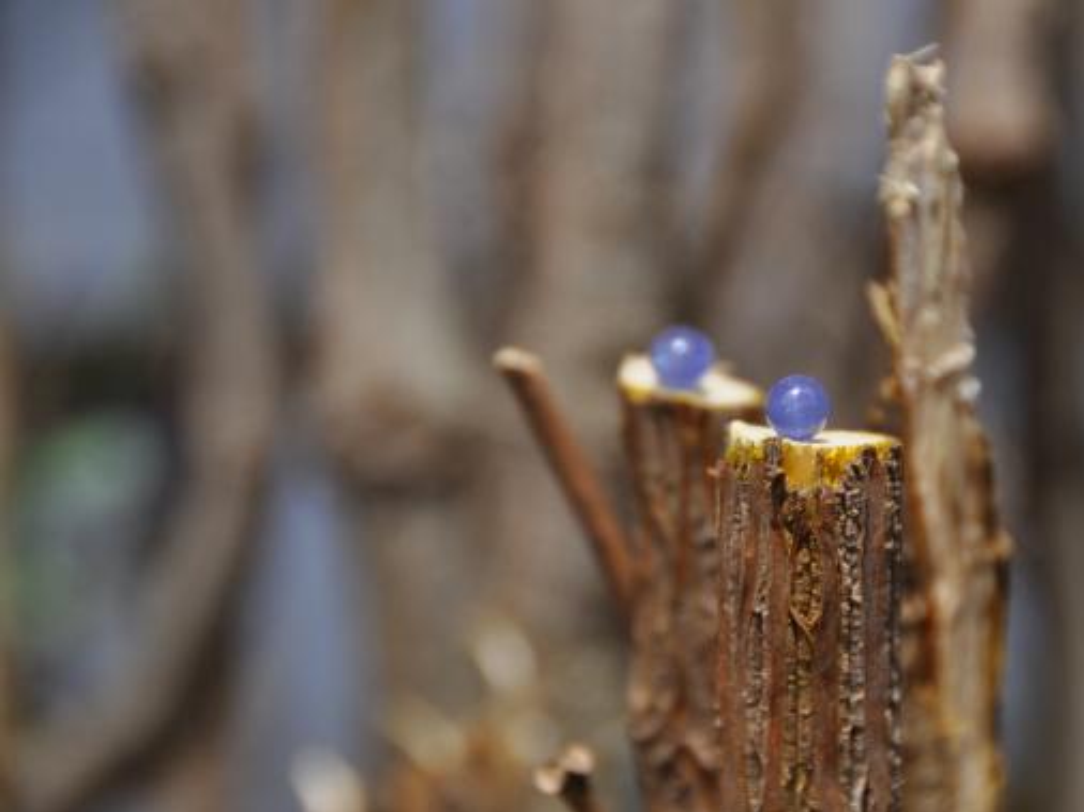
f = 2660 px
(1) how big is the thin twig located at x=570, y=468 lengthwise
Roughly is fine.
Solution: 4 cm
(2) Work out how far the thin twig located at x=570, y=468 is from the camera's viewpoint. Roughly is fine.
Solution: 39 cm
